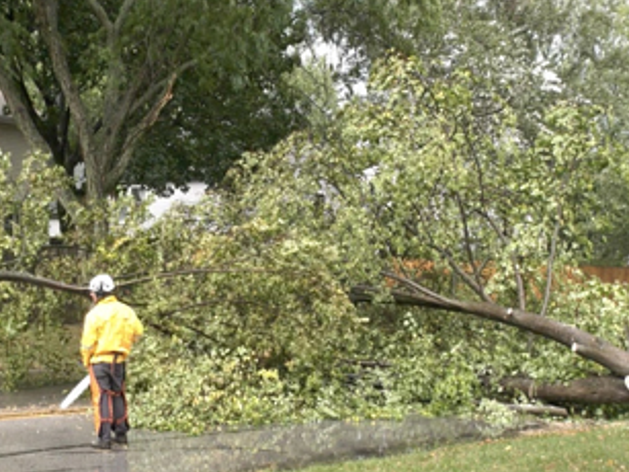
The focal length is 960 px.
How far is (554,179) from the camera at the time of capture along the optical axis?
13128mm

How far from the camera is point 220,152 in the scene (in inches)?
949

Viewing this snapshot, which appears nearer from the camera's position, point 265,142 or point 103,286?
point 103,286

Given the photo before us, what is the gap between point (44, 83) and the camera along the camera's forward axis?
21318mm

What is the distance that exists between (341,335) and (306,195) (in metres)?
2.29

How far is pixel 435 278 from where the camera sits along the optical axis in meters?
13.4

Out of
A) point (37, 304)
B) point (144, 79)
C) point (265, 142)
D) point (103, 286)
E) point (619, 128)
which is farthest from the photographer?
point (619, 128)

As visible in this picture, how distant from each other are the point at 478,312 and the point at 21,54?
10351 millimetres

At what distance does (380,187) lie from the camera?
1282 centimetres

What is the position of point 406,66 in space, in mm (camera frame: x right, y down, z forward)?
(1273, -2348, 13631)

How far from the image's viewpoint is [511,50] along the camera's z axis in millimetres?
29439

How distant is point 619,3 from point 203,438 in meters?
26.5

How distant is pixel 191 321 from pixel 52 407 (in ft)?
7.13

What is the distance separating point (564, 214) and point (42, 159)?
693 cm

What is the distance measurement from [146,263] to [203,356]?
1318 millimetres

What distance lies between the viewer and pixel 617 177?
13.3 meters

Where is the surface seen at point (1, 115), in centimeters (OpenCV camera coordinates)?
(-964, -368, 2924)

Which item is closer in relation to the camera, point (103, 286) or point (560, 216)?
point (103, 286)

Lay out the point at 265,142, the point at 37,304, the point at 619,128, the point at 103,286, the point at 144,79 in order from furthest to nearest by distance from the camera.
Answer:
the point at 619,128
the point at 265,142
the point at 144,79
the point at 37,304
the point at 103,286

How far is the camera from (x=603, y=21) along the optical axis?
31.2m

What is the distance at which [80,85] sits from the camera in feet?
71.4

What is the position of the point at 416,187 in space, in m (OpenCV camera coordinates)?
(1.32, -0.62, 12.61)
